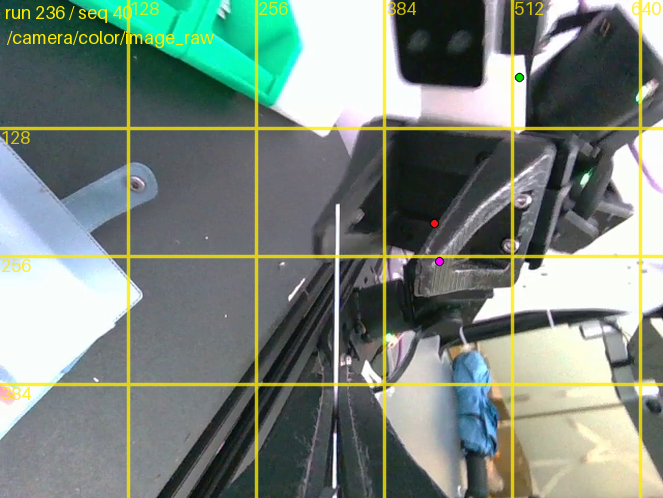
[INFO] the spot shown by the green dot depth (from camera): 171 mm
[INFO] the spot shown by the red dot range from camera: 206 mm
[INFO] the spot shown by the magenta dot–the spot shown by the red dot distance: 76 mm
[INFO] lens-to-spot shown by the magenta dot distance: 135 mm
